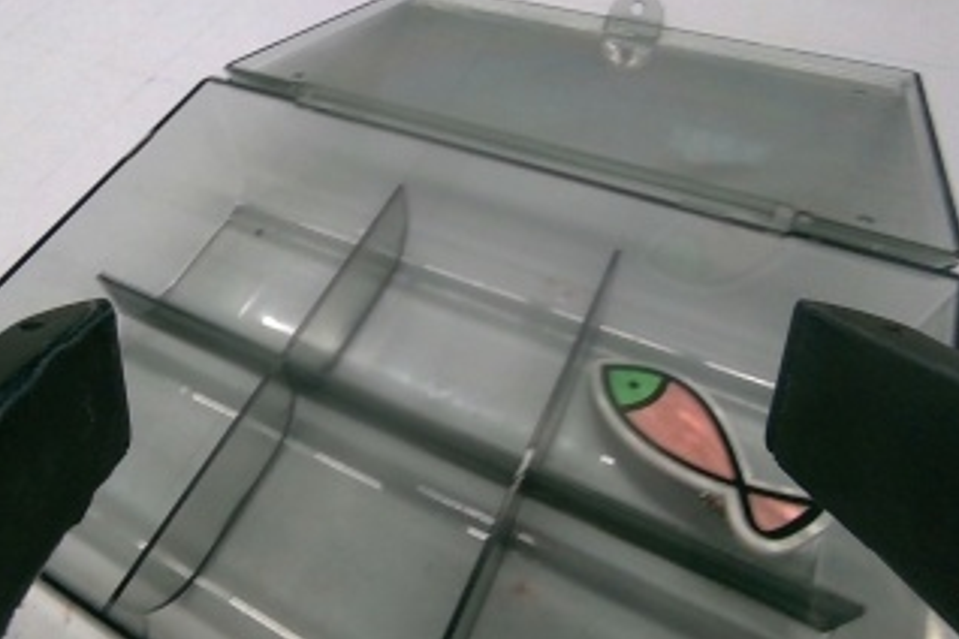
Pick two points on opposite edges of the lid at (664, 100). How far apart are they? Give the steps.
Real span ≈ 21.0 cm
Opposite edges: (348, 14), (941, 176)
Span in pixels = √((941 − 348)² + (176 − 14)²) = 615 px
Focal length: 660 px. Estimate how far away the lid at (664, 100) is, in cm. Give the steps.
Depth = focal length × real span ÷ span in pixels = 660 × 21.0 ÷ 615 = 22.5 cm
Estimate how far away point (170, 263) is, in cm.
19.2
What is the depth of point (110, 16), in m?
0.297
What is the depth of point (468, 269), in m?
0.184
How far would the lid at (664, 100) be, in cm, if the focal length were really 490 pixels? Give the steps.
Depth = focal length × real span ÷ span in pixels = 490 × 21.0 ÷ 615 = 16.7 cm
